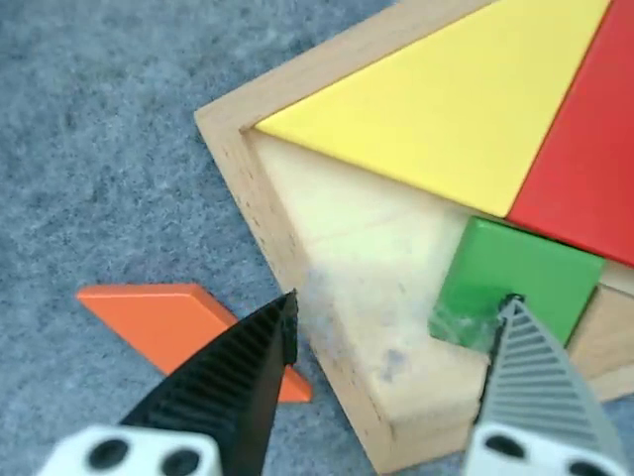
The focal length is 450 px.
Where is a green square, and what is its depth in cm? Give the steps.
Location: (515, 279)
Edge pixels: (448, 274), (580, 318)
Apparent size = √((580 - 448)² + (318 - 274)²) = 139 px
Real size ≈ 3.6 cm
Distance from the camera = focal length × real size / apparent size = 450 × 3.6 / 139 = 11.7 cm
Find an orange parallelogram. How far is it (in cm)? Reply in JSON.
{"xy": [173, 321], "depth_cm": 13.0}
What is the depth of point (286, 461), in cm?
15.1
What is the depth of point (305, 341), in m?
0.140
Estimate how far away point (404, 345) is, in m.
0.135
